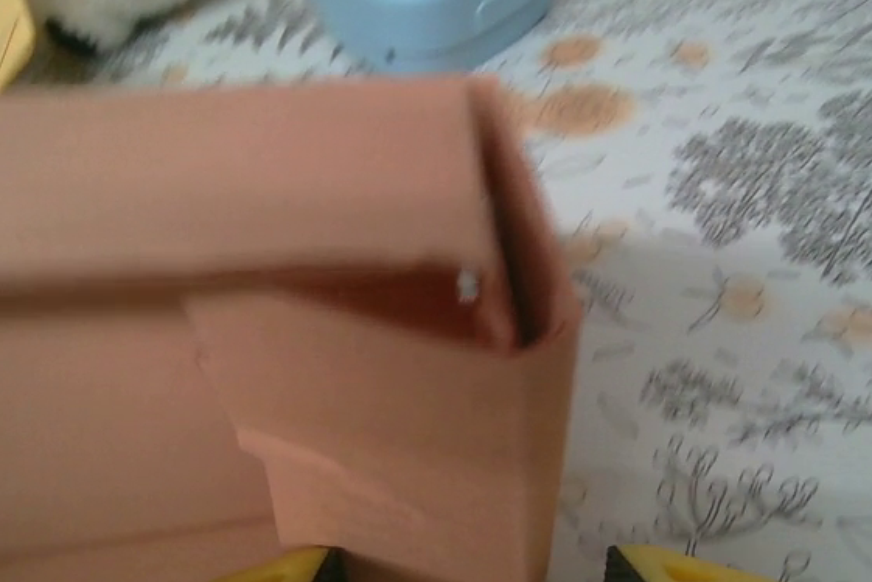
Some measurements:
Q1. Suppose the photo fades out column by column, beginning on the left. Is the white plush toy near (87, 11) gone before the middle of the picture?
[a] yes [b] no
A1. [a]

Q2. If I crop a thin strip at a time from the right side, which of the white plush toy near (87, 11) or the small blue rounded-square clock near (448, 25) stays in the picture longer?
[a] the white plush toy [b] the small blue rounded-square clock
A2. [a]

